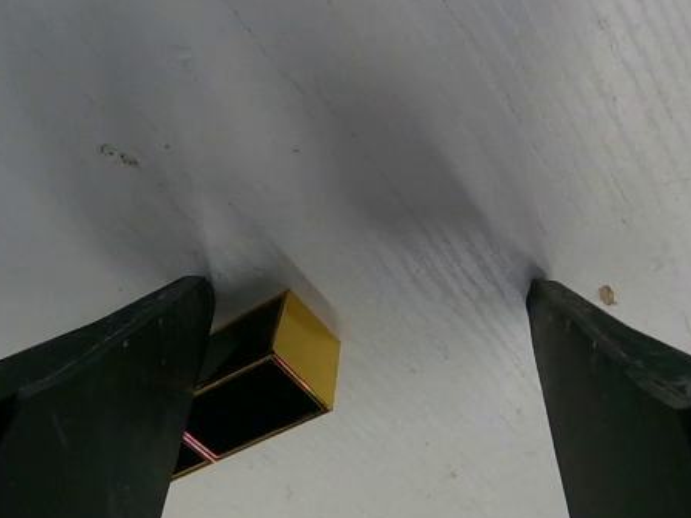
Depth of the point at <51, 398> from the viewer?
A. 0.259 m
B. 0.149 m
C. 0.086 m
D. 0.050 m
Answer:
C.
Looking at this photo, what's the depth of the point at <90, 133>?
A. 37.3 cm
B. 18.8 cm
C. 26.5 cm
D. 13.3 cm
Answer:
D.
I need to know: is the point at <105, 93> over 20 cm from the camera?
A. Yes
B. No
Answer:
B.
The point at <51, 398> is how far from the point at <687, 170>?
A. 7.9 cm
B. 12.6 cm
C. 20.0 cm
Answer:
B.
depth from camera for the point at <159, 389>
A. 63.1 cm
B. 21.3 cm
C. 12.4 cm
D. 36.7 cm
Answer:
C.
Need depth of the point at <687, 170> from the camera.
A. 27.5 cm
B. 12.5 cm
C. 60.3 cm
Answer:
B.
